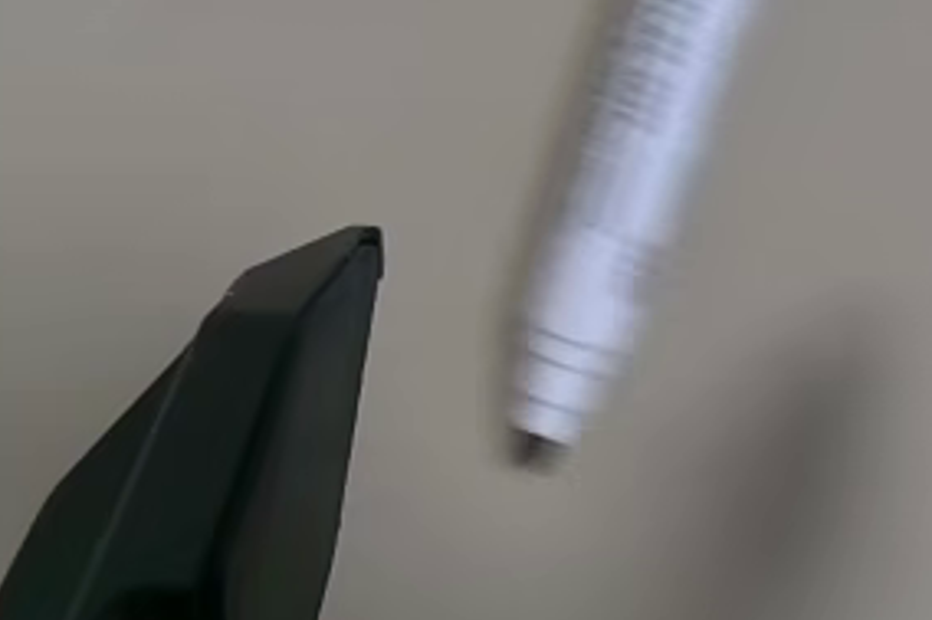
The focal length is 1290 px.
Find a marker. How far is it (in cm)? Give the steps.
Position in the image: (684, 27)
Edges: (627, 6), (736, 42)
Apparent size = sqrt((736 - 627)^2 + (42 - 6)^2) = 115 px
Actual size ≈ 1.5 cm
Depth = focal length * actual size / apparent size = 1290 * 1.5 / 115 = 16.8 cm
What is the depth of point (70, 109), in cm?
18.9
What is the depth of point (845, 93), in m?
0.163
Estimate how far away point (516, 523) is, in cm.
17.9
